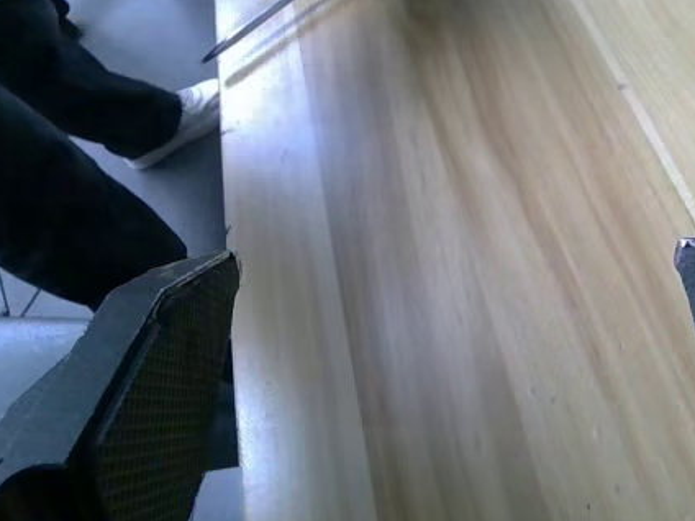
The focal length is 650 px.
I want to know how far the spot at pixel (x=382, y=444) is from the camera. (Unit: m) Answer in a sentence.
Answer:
The spot at pixel (x=382, y=444) is at a depth of 0.233 metres.
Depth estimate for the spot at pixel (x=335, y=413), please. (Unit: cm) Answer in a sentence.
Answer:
The range from the camera to the spot at pixel (x=335, y=413) is 24.7 centimetres.
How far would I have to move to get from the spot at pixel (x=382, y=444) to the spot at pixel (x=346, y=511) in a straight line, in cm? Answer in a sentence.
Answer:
Going straight from the spot at pixel (x=382, y=444) to the spot at pixel (x=346, y=511) covers 2.5 centimetres.
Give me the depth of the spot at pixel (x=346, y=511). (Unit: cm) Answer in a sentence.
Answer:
Relative to the camera, the spot at pixel (x=346, y=511) sits at a depth of 22.9 centimetres.
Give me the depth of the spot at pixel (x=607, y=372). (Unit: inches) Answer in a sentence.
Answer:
From the lens, the spot at pixel (x=607, y=372) is about 8.1 inches away.
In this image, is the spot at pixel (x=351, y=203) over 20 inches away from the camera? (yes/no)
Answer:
No.
